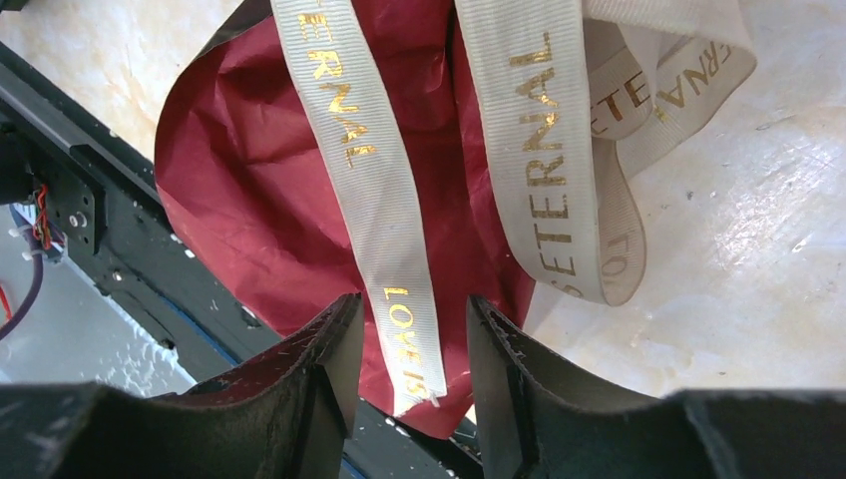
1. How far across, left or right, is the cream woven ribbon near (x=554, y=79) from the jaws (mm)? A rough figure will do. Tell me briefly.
Close to 33 mm to the right.
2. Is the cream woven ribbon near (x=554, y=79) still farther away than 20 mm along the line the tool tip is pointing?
No.
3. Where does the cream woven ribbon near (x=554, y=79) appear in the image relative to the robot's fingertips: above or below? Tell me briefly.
In the image, the cream woven ribbon near (x=554, y=79) is above the robot's fingertips.
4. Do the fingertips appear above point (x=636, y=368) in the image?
Yes.
